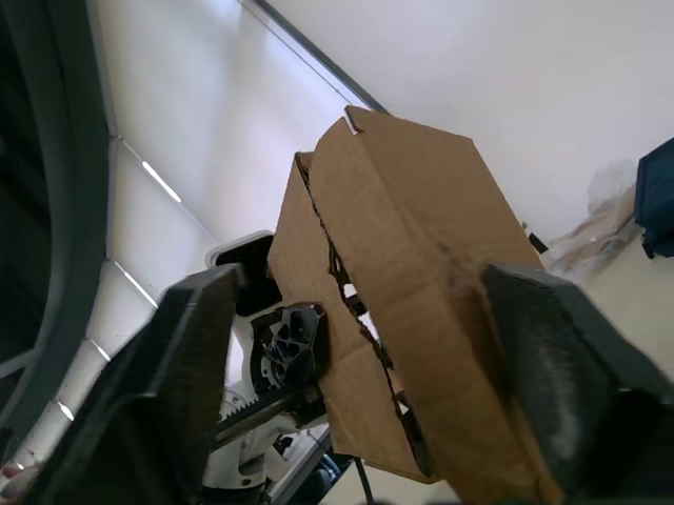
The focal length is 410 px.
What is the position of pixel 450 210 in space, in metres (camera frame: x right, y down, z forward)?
(0.031, -0.010, 0.113)

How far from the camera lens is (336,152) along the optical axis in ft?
0.378

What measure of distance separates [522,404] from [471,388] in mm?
11

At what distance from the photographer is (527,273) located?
0.269ft

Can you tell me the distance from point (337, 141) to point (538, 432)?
8.3cm

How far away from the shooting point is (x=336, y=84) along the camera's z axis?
1.001m

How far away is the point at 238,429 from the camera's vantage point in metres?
0.178

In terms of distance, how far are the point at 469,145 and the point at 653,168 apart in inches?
18.33

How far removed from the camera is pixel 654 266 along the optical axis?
44.8cm

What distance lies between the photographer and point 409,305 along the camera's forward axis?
3.87 inches

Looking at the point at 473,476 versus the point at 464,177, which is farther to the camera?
the point at 464,177

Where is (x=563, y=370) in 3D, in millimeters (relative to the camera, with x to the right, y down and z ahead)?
(38, 21, 69)

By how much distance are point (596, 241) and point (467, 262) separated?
55.0 centimetres

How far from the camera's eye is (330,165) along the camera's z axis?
0.119 m

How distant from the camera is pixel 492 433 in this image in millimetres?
84

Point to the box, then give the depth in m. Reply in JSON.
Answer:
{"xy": [422, 254], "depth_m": 0.095}

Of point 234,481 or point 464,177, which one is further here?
point 234,481

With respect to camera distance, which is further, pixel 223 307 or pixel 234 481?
pixel 234 481
